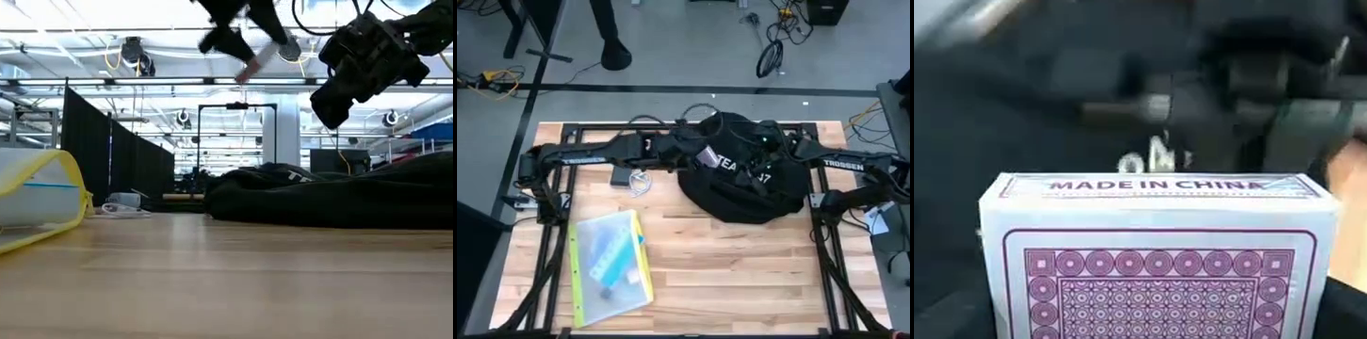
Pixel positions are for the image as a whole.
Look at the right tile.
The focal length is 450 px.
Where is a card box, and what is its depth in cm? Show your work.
Pixel: (1158, 321)
Opposite edges: (996, 314), (1316, 314)
Apparent size = 1316 - 996 = 320 px
Actual size: about 6.4 cm
Distance from the camera = focal length * actual size / apparent size = 450 * 6.4 / 320 = 9.0 cm
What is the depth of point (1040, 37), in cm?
38.2
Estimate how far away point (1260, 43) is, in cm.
15.6
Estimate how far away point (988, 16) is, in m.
0.406
